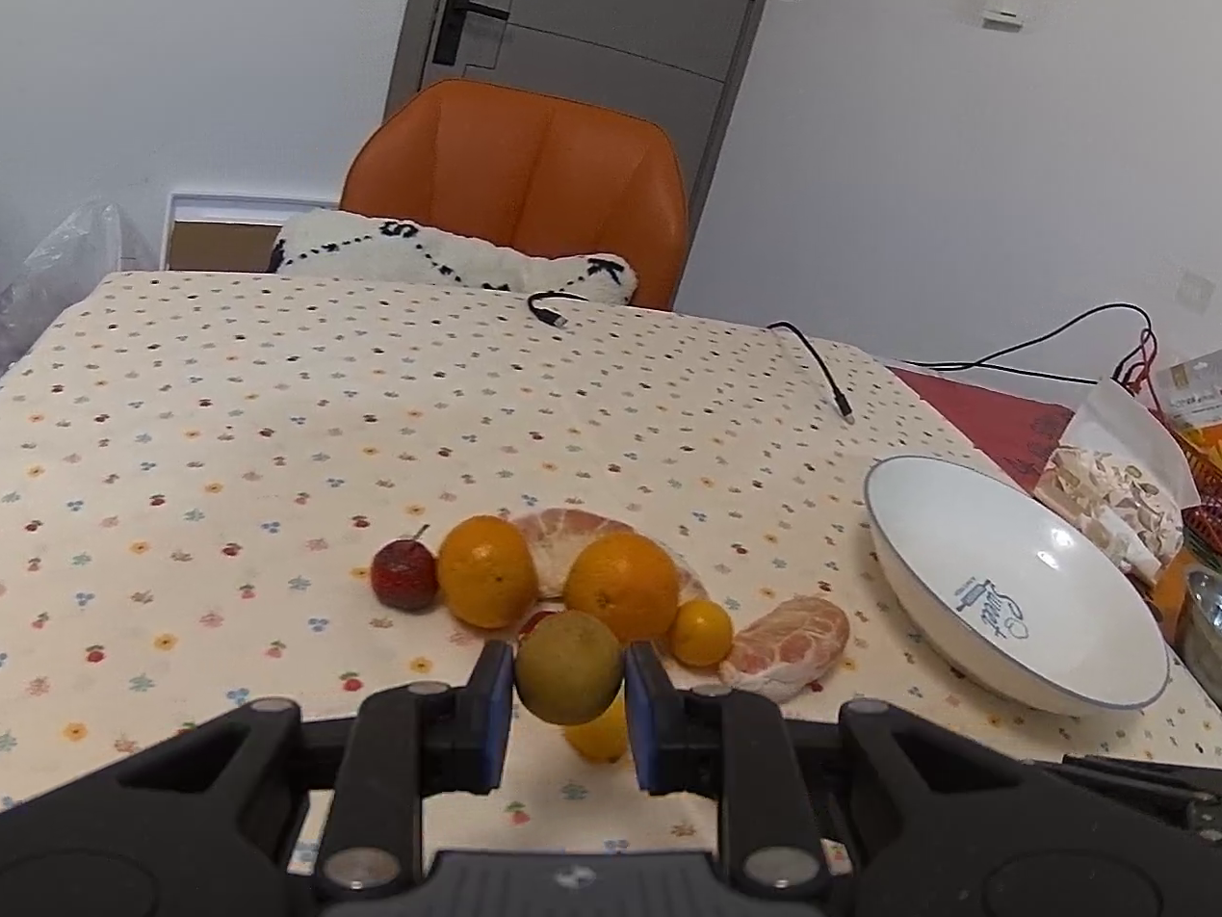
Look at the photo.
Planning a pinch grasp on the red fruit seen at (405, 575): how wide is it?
2.4 centimeters
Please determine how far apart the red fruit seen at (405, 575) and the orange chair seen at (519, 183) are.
84.7 centimeters
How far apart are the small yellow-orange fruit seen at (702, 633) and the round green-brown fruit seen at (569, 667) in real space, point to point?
12.3 centimeters
